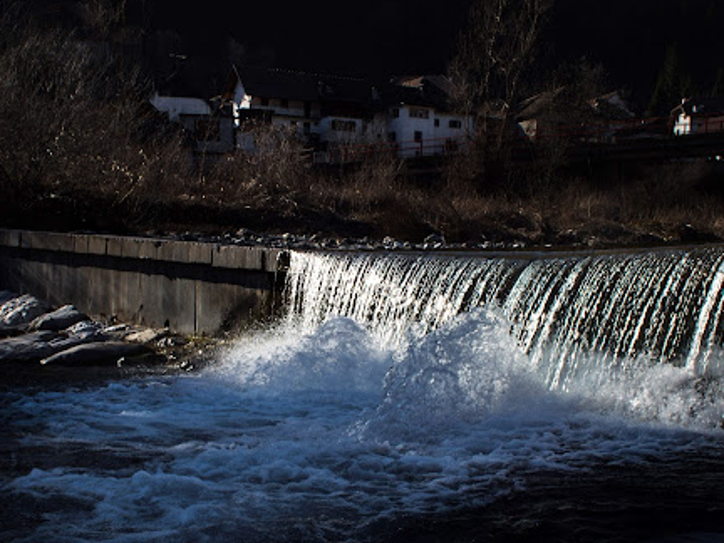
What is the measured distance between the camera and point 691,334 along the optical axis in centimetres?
889

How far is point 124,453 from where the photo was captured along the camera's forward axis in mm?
7089

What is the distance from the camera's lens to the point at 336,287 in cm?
1103

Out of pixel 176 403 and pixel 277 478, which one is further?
pixel 176 403

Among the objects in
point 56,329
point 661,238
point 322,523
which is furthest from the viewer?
point 661,238

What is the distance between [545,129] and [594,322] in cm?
2871

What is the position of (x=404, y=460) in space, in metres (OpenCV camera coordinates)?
(0.31, 1.36, 7.02)

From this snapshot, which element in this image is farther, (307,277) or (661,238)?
(661,238)

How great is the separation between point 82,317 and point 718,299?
9039 mm

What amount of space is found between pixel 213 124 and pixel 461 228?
13346 mm

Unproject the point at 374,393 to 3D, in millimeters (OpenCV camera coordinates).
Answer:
(119, 1185, 9496)

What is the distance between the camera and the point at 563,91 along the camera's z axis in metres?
54.1

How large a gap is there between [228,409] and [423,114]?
6351 cm

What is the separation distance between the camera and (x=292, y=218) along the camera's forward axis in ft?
72.3

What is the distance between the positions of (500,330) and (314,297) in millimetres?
2597

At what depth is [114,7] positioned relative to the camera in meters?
73.6

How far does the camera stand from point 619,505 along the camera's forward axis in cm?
597

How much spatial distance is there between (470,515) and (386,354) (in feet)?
14.7

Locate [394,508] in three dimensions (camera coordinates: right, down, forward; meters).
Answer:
(0.20, 1.44, 5.88)

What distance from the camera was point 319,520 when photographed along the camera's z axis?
5634 millimetres

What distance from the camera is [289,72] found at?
223 ft

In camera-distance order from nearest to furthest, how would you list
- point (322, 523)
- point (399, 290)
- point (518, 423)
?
point (322, 523)
point (518, 423)
point (399, 290)

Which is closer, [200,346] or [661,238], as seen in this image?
[200,346]
